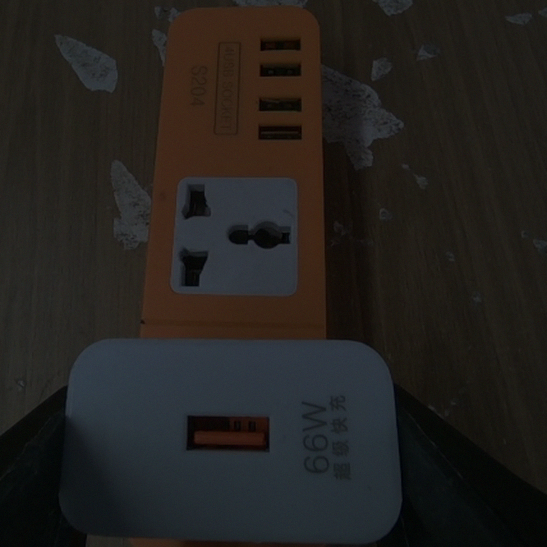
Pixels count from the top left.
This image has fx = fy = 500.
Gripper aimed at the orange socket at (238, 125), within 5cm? Yes.
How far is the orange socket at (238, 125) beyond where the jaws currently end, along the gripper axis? 8cm.
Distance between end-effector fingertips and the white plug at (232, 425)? 2cm.
